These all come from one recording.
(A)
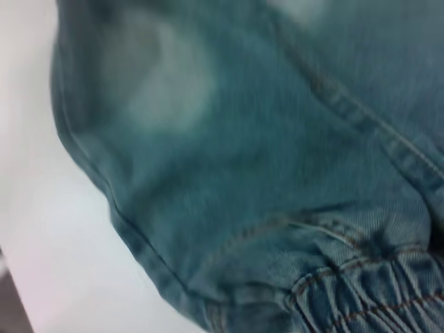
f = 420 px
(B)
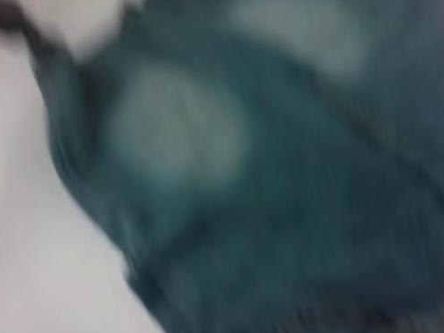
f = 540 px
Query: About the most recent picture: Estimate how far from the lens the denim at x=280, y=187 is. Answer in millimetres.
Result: 353
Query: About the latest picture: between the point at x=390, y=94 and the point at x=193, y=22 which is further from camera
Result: point at x=193, y=22
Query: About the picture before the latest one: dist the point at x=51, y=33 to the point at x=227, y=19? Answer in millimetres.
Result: 215
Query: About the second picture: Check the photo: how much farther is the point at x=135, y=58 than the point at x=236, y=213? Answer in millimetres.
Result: 146
